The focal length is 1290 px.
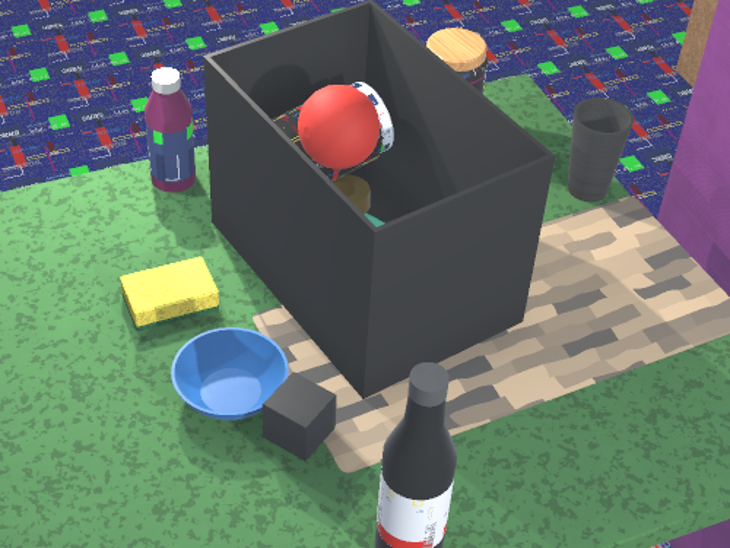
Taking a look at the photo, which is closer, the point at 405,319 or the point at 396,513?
the point at 396,513

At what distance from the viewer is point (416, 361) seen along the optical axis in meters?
1.267

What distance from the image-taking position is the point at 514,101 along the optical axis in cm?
161.1

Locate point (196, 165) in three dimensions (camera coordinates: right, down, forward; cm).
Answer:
(-19.5, -12.5, 149.5)

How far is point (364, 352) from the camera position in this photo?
3.970ft

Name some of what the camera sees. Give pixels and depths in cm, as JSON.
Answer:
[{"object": "bowl", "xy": [228, 373], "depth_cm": 126.5}, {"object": "cup", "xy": [596, 146], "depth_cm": 141.6}, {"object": "bottle", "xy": [170, 133], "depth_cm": 140.1}, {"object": "cube", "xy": [300, 415], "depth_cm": 117.2}]

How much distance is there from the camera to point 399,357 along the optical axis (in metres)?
1.244

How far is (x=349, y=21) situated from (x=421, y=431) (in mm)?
529

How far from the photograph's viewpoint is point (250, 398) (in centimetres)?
124.4

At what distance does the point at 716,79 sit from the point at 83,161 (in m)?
1.552

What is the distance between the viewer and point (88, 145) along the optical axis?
9.523 feet

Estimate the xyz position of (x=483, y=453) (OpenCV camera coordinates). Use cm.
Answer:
(11.2, 16.9, 121.4)

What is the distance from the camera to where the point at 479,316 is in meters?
1.282

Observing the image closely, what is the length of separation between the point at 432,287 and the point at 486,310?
0.103 metres

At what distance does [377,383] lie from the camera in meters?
1.250

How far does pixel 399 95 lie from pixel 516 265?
0.238m
